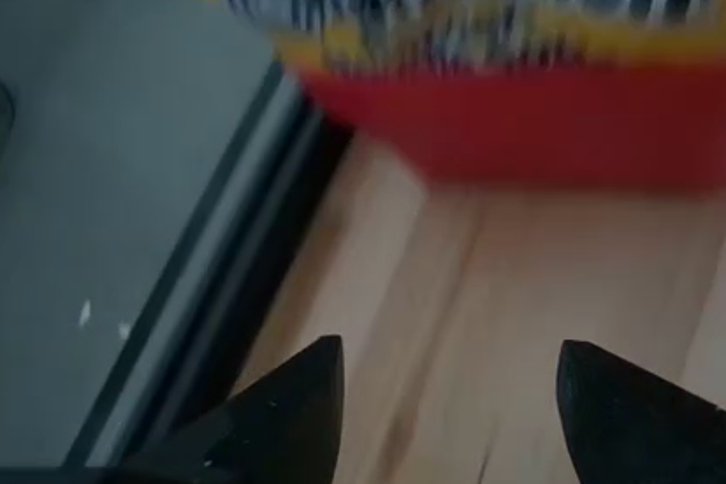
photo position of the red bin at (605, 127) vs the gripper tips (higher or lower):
higher
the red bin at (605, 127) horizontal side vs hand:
right
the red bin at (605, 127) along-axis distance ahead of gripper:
33 millimetres
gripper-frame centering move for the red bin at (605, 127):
34 millimetres to the right, 42 millimetres up
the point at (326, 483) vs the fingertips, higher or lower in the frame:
lower
